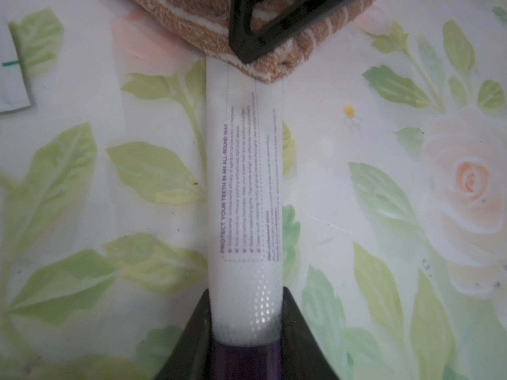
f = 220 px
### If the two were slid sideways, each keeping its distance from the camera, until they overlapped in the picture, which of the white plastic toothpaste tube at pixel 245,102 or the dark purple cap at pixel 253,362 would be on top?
the dark purple cap

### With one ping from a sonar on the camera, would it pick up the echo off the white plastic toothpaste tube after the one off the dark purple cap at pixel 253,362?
yes

